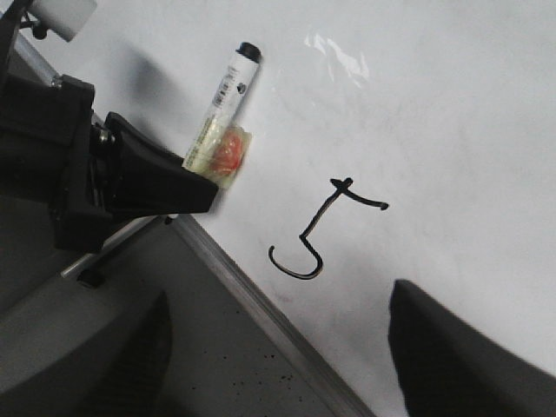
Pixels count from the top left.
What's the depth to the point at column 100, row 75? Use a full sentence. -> The distance between the lens and the point at column 100, row 75 is 0.376 m.
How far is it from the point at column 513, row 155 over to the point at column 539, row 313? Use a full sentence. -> The estimated distance from the point at column 539, row 313 to the point at column 513, row 155 is 0.070 m.
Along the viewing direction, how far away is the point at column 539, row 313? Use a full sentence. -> The estimated depth of the point at column 539, row 313 from the camera is 0.188 m.
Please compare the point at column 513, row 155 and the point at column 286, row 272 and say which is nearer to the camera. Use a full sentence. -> Of the point at column 513, row 155 and the point at column 286, row 272, the shallower in depth is the point at column 513, row 155.
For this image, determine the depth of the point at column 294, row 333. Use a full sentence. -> Measured from the camera, the point at column 294, row 333 is 0.271 m away.
